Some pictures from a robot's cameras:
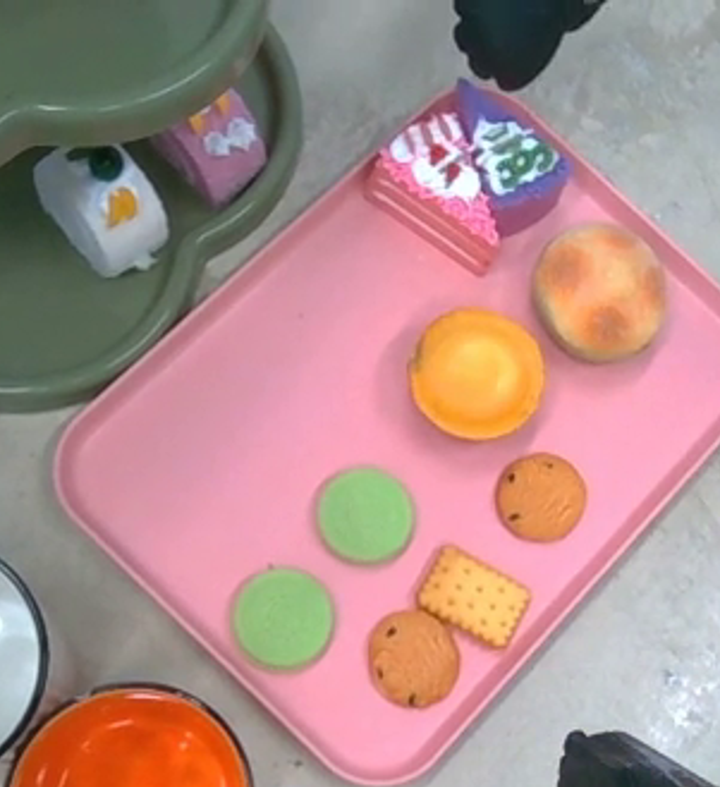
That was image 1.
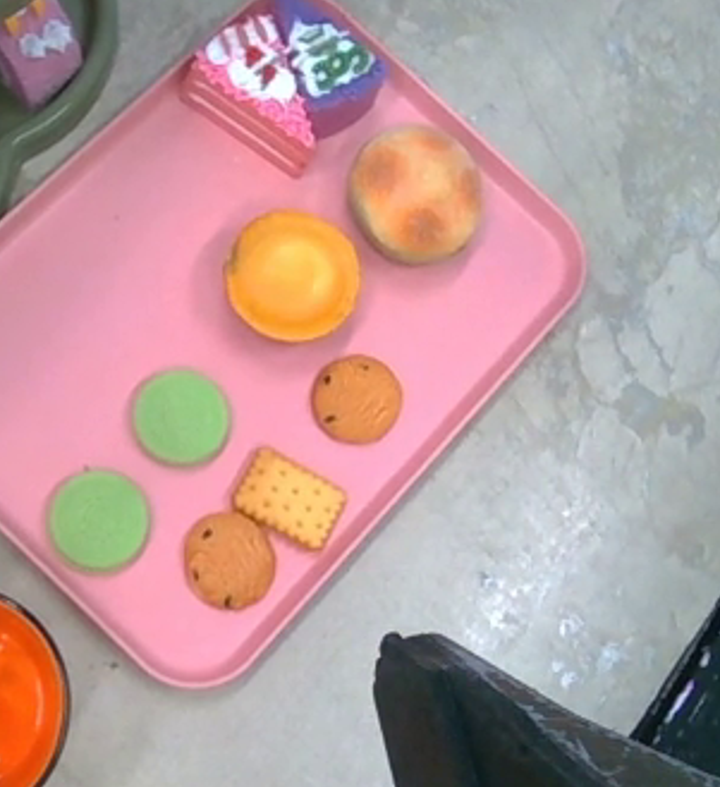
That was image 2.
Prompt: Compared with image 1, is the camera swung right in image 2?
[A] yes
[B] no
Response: A

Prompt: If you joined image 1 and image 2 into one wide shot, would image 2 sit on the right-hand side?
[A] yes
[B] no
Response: A

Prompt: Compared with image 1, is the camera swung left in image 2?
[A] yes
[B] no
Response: B

